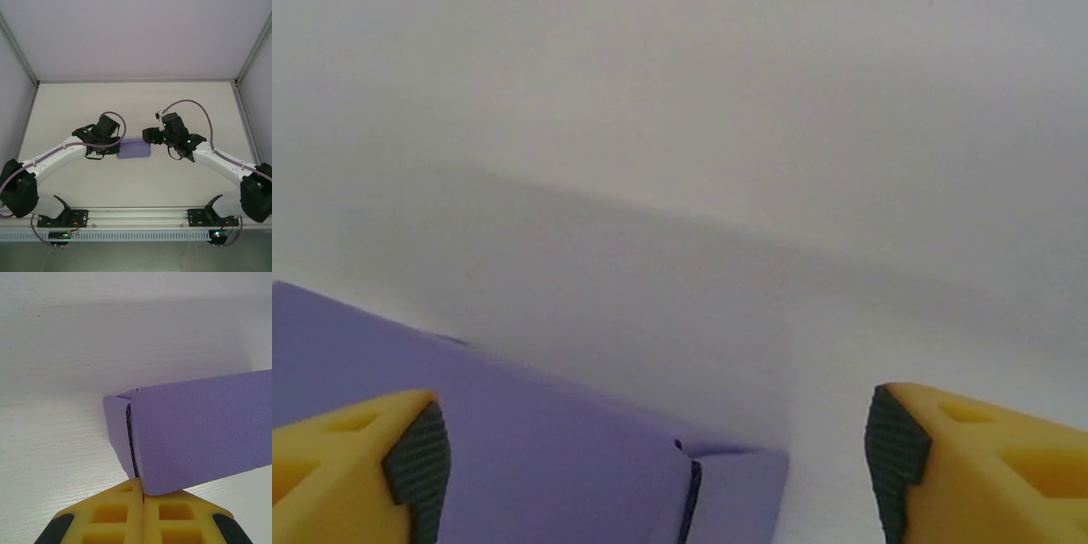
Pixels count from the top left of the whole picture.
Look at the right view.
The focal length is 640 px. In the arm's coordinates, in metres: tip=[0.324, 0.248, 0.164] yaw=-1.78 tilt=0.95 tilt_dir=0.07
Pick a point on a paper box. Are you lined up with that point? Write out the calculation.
Paper box: pixel (545, 473)
Where the gripper would land if lowered vertically: (813, 450)
Gap right in the picture ≈ -0.042 m
Gap up in the picture ≈ -0.007 m
Picture right, in the arm's axes = (cos(yaw), sin(yaw)) = (cos(-1.78), sin(-1.78)) = (-0.208, -0.978)
Picture up, in the arm's axes = (-sin(yaw), cos(yaw)) = (0.978, -0.208)
Move = gap right × picture right + gap up × picture up = -0.042 × (-0.208, -0.978) + (-0.007) × (0.978, -0.208) = (0.002, 0.043) m
Goal = tip + move = (0.324, 0.248) + (0.002, 0.043) = (0.326, 0.291) m
Distance to move = √(0.002² + 0.043²) = 0.043 m
Lined up (within 0.02 m)? 0.043 ≥ 0.02, so no
